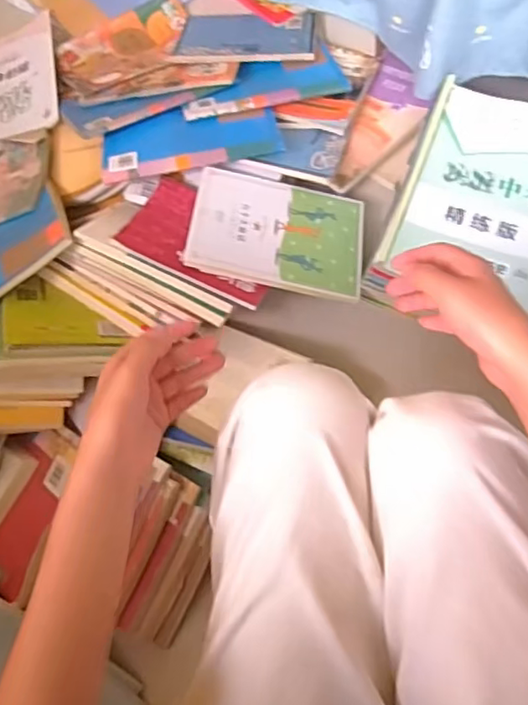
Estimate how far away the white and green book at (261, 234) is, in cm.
82.9
